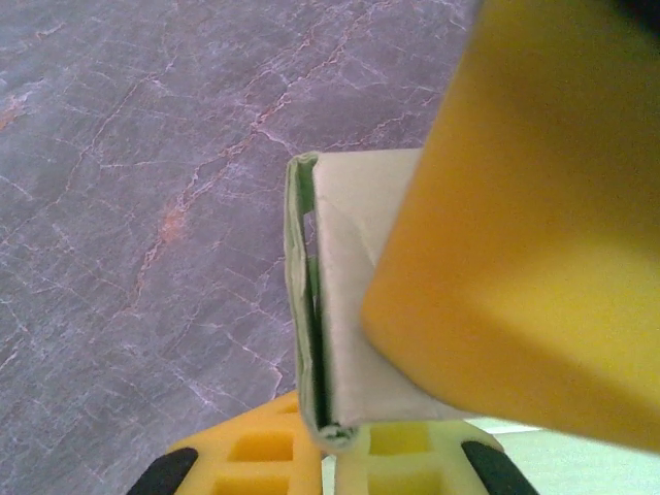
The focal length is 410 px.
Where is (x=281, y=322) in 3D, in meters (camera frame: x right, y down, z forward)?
(-0.016, 0.028, 0.152)

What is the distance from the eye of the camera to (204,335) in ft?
0.484

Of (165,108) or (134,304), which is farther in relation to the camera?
(165,108)

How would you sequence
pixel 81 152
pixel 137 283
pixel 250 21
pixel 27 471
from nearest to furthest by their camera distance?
pixel 27 471, pixel 137 283, pixel 81 152, pixel 250 21

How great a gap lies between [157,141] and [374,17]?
0.146 meters

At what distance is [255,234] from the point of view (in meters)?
0.167

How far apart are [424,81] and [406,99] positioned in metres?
0.017

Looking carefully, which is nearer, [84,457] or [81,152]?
[84,457]

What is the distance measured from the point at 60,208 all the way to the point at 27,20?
12.7 centimetres

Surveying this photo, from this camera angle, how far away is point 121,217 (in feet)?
0.548

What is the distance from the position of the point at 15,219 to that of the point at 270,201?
0.103m

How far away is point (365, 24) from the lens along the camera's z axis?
0.762 ft

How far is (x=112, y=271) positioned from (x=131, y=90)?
0.098 meters

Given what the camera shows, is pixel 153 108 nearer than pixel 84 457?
No

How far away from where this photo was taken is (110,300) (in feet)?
0.496

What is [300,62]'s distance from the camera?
21.4 centimetres

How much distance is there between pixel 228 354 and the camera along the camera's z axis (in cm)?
14.5

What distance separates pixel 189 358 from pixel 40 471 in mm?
54

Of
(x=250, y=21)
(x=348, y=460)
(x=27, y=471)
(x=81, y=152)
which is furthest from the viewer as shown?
(x=250, y=21)

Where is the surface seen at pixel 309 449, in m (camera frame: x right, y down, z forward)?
(-0.002, 0.031, 0.063)

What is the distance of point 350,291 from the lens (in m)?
0.055

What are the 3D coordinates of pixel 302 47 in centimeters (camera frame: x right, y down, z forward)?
(-1.2, -10.9, 21.9)

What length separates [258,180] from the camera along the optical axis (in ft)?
0.587
